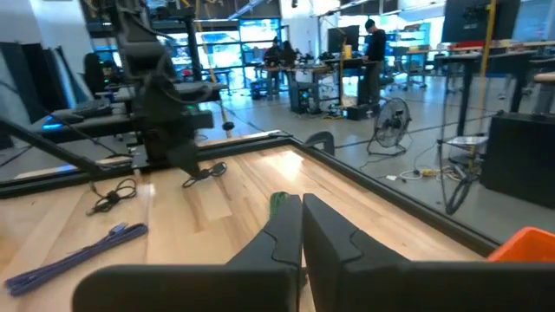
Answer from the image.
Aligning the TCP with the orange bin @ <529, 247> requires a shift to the right.
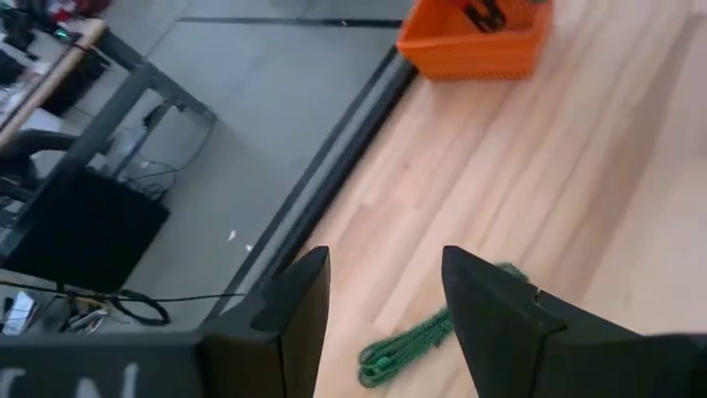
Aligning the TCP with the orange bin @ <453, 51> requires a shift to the right.
